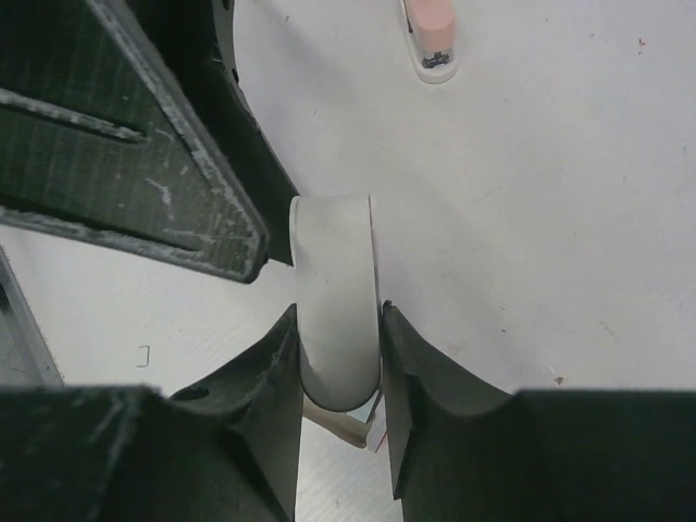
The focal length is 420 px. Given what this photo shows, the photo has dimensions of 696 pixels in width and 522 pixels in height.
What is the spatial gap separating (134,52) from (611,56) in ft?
0.91

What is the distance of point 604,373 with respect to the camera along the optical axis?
0.21 meters

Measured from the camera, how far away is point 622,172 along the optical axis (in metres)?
0.23

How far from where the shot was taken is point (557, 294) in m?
0.22

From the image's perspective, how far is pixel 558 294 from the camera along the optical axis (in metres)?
0.22

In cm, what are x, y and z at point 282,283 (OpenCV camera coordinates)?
(-4.1, 1.2, 25.6)

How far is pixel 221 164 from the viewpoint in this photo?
88 millimetres

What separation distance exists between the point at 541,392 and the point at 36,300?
0.34 meters

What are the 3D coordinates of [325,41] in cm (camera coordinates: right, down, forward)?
(-1.7, -15.9, 30.1)

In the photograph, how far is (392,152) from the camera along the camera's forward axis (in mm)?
266

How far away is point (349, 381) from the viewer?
0.368 feet

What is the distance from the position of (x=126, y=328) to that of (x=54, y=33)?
0.23 metres

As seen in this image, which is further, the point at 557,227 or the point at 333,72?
the point at 333,72

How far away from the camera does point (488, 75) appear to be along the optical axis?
0.876 feet

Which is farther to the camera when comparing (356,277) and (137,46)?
(356,277)

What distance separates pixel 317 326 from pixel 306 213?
0.112 feet

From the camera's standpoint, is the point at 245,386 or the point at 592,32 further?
the point at 592,32

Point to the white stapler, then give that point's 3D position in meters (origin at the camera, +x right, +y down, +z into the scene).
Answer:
(337, 315), at (-0.003, 0.014, 0.114)
